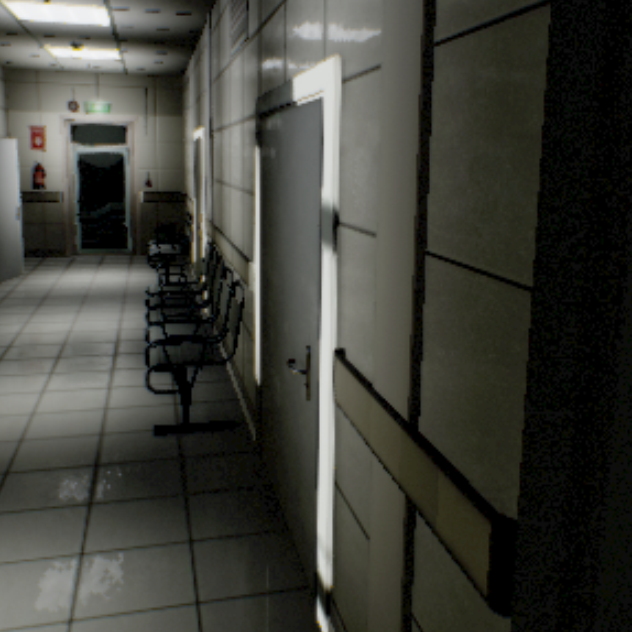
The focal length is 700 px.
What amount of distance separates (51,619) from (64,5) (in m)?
6.01

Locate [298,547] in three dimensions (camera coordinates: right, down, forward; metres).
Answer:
(-0.07, 1.05, 3.31)

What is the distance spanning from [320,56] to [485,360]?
5.55ft

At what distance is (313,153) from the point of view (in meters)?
2.71

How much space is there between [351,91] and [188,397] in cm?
296

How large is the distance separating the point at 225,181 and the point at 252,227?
5.54 ft

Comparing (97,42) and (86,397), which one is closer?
(86,397)

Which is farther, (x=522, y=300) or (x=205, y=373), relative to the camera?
(x=205, y=373)

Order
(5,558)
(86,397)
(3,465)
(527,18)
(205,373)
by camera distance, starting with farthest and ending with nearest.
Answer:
(205,373) → (86,397) → (3,465) → (5,558) → (527,18)

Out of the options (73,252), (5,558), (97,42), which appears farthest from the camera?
(73,252)

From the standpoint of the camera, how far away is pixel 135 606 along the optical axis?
3.03m

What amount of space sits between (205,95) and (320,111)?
5846 mm

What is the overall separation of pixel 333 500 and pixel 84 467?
216cm

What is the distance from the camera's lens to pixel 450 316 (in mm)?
1586

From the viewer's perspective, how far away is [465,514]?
1.45 m

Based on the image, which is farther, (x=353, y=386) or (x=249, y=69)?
(x=249, y=69)

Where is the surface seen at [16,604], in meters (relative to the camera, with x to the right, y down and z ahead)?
(-1.24, 1.19, 3.04)

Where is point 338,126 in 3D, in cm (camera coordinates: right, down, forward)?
(8, -66, 240)

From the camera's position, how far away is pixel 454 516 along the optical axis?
1502 millimetres

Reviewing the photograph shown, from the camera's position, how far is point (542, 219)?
1138 mm

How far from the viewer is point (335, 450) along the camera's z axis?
2.67 m

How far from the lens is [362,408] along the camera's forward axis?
214 cm

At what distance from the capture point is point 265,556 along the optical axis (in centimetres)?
340
